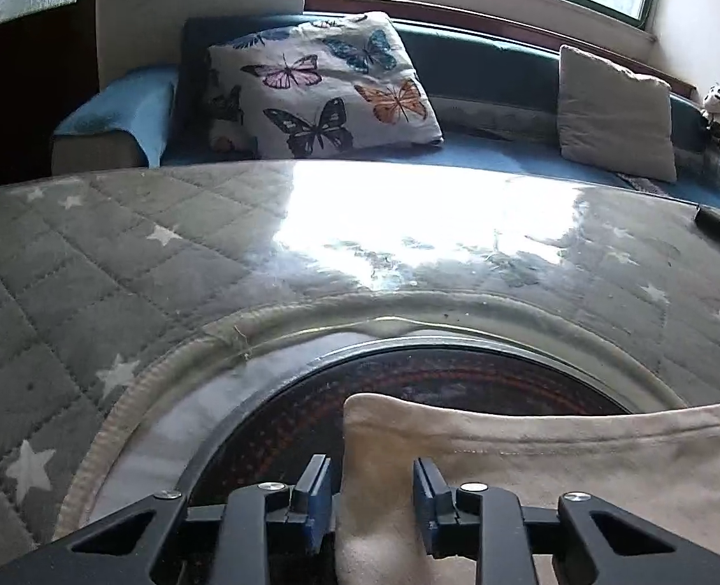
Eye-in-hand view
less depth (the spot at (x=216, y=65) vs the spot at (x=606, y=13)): The spot at (x=216, y=65)
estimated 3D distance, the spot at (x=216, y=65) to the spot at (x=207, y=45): 0.18 meters
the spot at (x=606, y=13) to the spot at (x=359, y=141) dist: 2.15 meters
